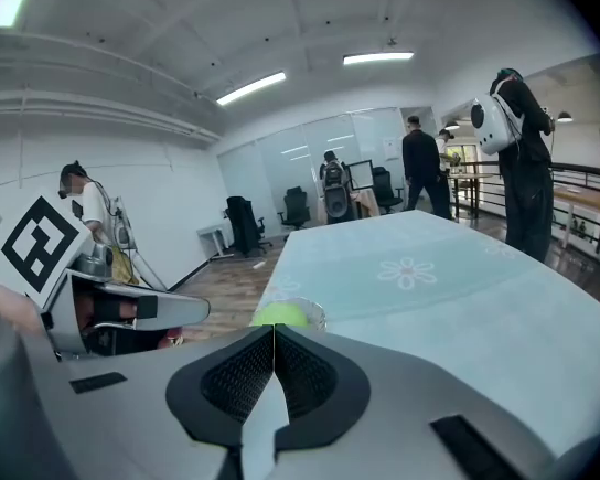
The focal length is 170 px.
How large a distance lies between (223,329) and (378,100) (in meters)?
4.733

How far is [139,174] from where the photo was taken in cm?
175.1

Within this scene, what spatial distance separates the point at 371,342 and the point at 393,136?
4.142m

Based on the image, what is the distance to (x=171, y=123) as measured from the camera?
196.7cm

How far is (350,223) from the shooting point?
931mm

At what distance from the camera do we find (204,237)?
303.4 centimetres

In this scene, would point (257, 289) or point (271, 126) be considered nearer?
point (257, 289)

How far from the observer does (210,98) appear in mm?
2005

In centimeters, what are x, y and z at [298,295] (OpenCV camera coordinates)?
(-0.3, 14.2, 41.7)

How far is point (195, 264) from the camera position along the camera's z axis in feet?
8.919

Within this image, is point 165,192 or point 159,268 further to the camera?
point 165,192

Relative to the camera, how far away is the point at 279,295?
43.3 cm

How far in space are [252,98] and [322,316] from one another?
447.4 cm

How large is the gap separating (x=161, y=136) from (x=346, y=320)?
3.776 meters

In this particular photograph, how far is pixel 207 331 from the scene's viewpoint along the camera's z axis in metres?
1.260

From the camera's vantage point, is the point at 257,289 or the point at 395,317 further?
the point at 257,289

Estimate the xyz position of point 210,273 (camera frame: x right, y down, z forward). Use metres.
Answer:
(-1.544, 0.580, 2.597)
